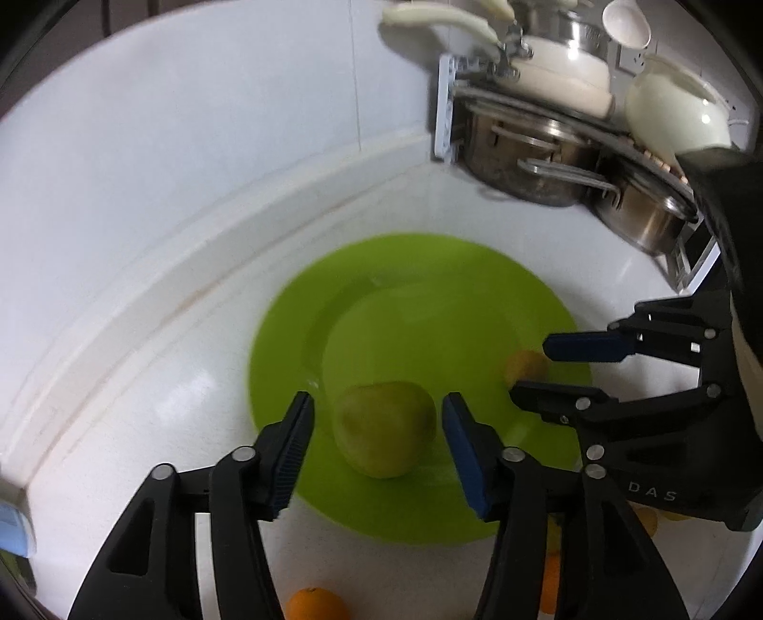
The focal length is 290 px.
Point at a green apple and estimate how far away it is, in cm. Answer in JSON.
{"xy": [385, 429], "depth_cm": 10.6}
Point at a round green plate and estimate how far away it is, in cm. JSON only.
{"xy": [429, 296], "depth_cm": 21.3}
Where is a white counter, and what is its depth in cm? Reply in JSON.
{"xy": [158, 429], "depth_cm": 15.6}
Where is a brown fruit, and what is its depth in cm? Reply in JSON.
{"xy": [524, 367], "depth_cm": 15.2}
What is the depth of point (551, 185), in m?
0.282
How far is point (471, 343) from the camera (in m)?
0.189
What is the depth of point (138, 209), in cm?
15.5
